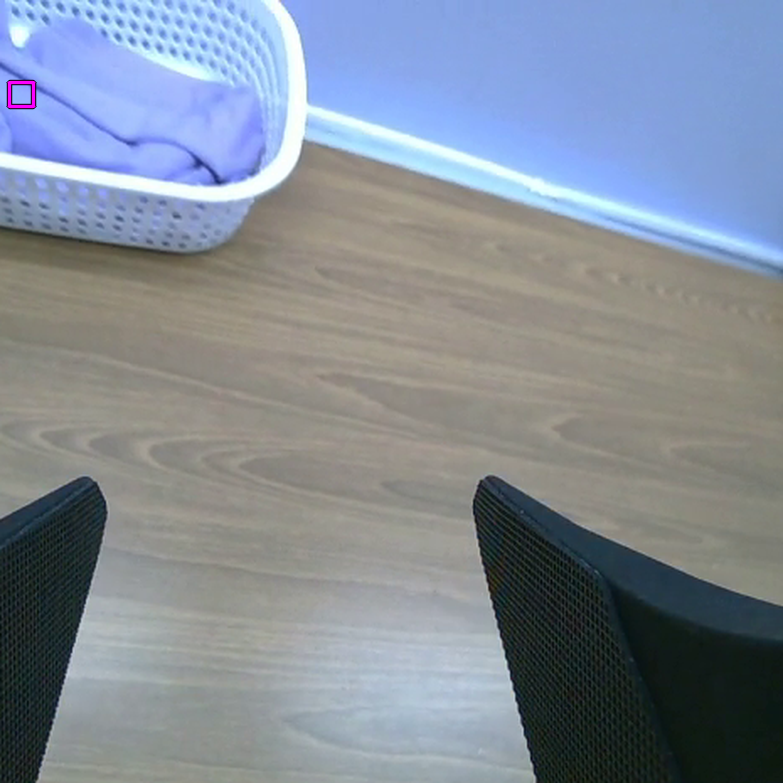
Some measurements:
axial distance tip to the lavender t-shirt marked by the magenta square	37.9 cm
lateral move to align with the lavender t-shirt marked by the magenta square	Left 19.7 cm
